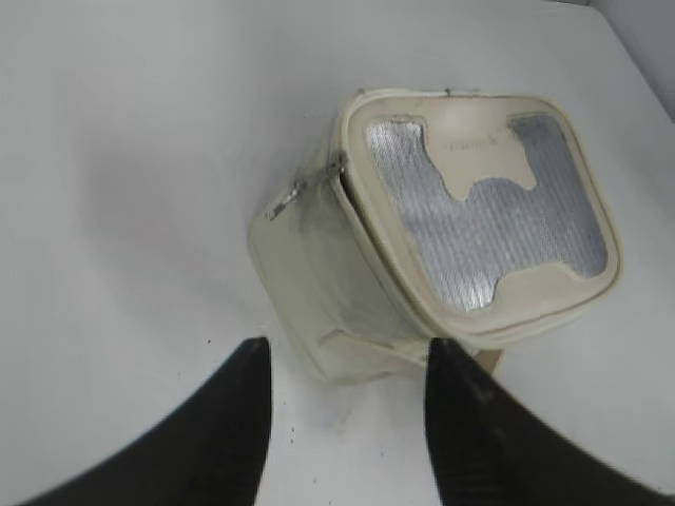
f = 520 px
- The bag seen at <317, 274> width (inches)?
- 5.8in
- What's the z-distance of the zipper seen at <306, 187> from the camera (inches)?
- 10.9in
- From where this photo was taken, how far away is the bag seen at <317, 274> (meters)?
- 0.293m
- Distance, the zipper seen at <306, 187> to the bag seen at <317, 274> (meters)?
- 0.051m
